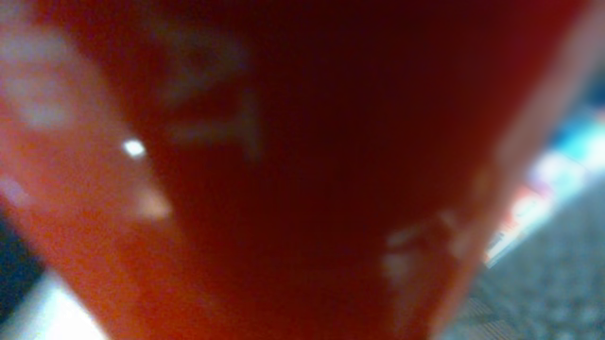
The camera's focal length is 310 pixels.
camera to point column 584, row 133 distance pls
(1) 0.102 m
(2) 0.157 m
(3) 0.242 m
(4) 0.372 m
(4) 0.372 m
